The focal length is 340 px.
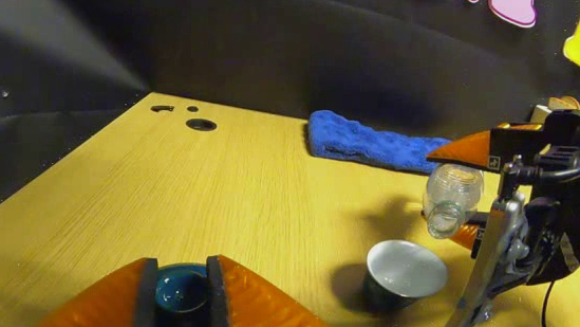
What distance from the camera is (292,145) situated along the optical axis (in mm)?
580

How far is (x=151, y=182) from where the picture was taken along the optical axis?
0.37m

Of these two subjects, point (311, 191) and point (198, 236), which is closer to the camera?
point (198, 236)

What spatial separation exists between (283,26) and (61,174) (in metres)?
0.45

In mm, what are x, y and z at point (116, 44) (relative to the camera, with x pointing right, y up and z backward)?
(-328, 259, -545)

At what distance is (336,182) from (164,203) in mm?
251

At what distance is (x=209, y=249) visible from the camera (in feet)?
0.99

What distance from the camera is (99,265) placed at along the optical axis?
0.24m

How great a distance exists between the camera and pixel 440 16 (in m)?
0.54

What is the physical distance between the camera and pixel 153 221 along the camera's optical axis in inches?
12.27

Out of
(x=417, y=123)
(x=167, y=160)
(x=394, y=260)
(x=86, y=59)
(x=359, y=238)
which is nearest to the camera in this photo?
(x=394, y=260)

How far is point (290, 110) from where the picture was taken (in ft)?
2.19

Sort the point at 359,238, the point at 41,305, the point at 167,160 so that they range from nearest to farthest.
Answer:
the point at 41,305
the point at 359,238
the point at 167,160

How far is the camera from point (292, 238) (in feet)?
1.15

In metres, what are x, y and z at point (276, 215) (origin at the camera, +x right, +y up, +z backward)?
(-0.013, -0.067, -0.382)

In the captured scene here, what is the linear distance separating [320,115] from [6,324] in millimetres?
624

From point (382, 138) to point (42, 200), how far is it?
1.914 feet

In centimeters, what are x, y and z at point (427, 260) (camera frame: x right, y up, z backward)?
(13.1, -10.2, -27.8)

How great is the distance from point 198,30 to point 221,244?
44.1 centimetres

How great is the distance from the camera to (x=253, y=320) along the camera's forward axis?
104 millimetres

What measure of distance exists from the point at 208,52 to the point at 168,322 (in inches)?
22.22

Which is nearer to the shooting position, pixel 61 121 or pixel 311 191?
pixel 311 191

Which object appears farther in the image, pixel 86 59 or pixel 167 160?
pixel 86 59
